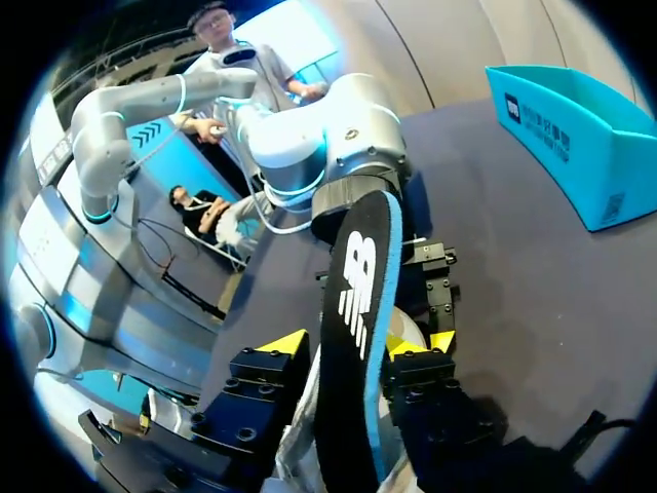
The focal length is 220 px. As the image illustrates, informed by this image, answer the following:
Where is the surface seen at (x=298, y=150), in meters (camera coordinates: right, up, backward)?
(-0.057, 0.130, -0.250)

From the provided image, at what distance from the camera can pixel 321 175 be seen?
30.2 centimetres

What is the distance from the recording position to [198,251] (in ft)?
6.24

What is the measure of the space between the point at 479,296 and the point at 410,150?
371mm

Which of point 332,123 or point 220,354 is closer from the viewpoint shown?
point 332,123

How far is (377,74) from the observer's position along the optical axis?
123.4 centimetres

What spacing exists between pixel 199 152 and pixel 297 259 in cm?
254.6

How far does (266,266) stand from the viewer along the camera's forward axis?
17.08 inches

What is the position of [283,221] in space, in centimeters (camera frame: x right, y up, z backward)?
(-14.7, 7.8, -51.9)

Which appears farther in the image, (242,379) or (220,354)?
(220,354)

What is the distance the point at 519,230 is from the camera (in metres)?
0.20

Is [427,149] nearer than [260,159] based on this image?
No

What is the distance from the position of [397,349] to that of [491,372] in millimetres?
133

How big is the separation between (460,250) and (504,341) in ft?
0.40

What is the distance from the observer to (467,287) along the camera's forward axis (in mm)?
204

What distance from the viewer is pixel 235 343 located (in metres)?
0.33

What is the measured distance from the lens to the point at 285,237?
0.46 m

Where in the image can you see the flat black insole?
[353,277]
